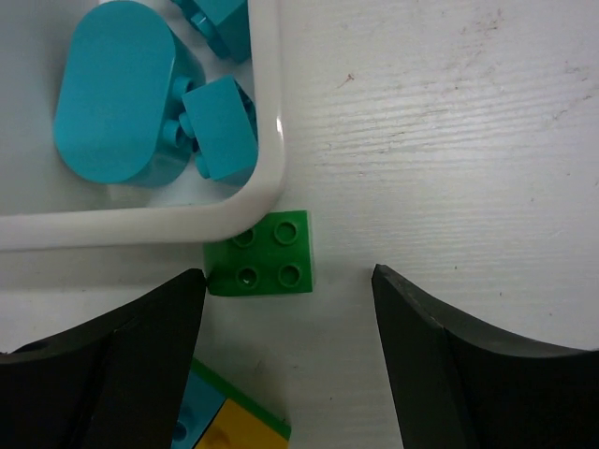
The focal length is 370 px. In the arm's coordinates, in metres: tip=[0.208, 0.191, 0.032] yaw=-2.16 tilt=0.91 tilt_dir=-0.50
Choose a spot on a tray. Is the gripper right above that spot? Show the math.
Tray: at (140, 229)
Going straight down, the gripper lands at: (288, 274)
Gap right in the image ≈ -0.014 m
Gap up in the image ≈ 0.017 m
Image right, in the arm's axes = (cos(yaw), sin(yaw)) = (cos(-2.16), sin(-2.16)) = (-0.556, -0.831)
Image up, in the arm's axes = (-sin(yaw), cos(yaw)) = (0.831, -0.556)
Move = gap right * image right + gap up * image up = -0.014 * (-0.556, -0.831) + 0.017 * (0.831, -0.556) = (0.022, 0.002) m
Target = tip + move = (0.208, 0.191) + (0.022, 0.002) = (0.230, 0.193) m
Distance to move = sqrt(0.022^2 + 0.002^2) = 0.022 m
Lined up (within 0.02 m)? 0.022 >= 0.02, so no
